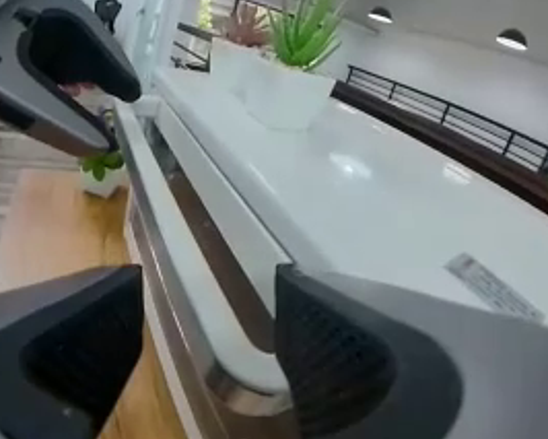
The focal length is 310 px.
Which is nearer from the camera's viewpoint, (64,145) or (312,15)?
(64,145)

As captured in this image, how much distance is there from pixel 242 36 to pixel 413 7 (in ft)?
22.185

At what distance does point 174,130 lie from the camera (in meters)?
0.237

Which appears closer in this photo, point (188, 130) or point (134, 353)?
point (134, 353)

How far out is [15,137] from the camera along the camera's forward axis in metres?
1.658

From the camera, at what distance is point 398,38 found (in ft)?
18.363

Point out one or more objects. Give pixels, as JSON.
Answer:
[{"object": "handle", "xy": [207, 262]}]

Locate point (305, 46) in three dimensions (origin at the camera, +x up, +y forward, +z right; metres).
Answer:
(0.118, 0.196, 0.026)

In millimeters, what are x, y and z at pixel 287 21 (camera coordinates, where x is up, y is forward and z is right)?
(140, 194, 15)

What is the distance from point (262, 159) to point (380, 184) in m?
0.079

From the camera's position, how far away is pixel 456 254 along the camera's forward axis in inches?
6.11

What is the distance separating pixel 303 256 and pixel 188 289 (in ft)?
0.162

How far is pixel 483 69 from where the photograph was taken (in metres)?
4.561

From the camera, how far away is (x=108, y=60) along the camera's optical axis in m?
0.178

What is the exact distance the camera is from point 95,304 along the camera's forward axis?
73 mm

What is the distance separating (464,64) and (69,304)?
6.405 m

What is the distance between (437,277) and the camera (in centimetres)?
13.5

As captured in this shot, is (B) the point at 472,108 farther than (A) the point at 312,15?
Yes
